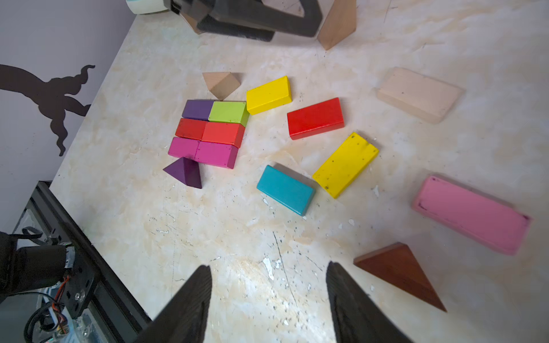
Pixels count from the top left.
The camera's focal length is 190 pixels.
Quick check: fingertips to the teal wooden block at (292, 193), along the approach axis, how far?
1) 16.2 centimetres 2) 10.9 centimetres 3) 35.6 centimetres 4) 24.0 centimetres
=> 2
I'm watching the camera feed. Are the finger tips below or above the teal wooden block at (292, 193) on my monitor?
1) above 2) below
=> 2
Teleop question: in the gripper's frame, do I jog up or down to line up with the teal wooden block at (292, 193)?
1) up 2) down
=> 2
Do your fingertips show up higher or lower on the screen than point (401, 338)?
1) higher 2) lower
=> 1
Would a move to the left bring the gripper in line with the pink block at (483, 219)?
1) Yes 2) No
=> 2
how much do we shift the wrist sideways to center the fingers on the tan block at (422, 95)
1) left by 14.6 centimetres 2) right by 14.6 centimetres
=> 2
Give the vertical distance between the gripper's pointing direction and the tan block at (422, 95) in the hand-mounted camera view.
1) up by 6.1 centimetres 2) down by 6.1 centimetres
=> 1
